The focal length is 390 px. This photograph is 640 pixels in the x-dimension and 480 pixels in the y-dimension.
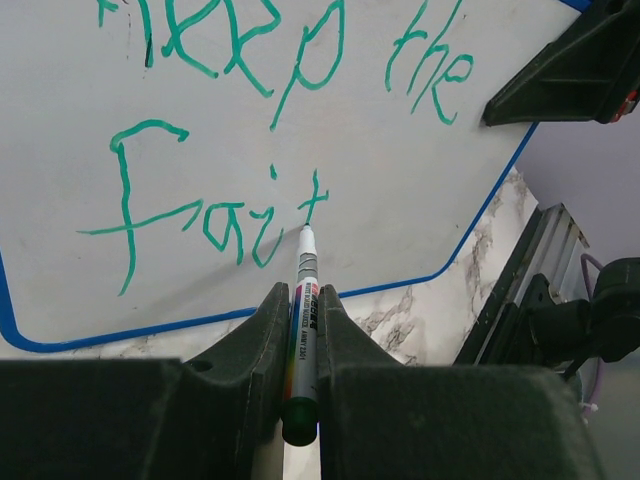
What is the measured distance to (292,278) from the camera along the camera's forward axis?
0.24 meters

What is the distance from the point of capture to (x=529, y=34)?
20.6 cm

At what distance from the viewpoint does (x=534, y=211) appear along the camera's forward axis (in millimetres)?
620

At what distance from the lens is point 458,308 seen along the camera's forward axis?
0.40m

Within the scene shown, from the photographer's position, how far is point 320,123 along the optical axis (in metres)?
0.18

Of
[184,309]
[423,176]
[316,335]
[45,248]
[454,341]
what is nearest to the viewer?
[316,335]

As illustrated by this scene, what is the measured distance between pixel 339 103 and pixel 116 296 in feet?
0.45

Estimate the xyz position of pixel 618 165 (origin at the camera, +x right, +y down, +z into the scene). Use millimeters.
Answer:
(444, -119, 581)

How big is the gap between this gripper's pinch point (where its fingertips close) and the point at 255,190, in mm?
62

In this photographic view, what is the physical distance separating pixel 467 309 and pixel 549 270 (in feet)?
0.76

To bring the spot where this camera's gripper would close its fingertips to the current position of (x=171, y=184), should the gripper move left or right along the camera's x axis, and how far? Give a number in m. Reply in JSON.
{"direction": "left", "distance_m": 0.056}

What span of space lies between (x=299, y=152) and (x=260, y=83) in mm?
39

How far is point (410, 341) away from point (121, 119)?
0.28 m

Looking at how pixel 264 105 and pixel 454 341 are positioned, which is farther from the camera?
pixel 454 341

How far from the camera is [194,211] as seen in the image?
175 mm

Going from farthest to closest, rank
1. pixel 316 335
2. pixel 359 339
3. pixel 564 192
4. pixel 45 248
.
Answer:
pixel 564 192 > pixel 45 248 > pixel 316 335 > pixel 359 339

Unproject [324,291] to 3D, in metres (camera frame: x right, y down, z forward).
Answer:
(0.001, 0.016, 0.136)

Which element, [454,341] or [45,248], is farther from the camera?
[454,341]

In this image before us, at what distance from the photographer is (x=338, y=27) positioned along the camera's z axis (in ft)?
0.50

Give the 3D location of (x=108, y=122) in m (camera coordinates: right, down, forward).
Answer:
(-0.074, -0.043, 0.135)

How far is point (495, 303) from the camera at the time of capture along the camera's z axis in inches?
17.51

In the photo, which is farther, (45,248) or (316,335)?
(45,248)

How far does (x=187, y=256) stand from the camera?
0.621ft

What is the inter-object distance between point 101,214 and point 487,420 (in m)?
0.16

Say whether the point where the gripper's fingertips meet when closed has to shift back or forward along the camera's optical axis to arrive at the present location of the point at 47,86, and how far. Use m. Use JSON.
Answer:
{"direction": "back", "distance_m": 0.029}

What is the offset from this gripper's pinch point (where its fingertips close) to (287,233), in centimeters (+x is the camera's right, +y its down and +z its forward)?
(-1.3, -2.5, 6.5)

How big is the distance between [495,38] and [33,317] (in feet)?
0.84
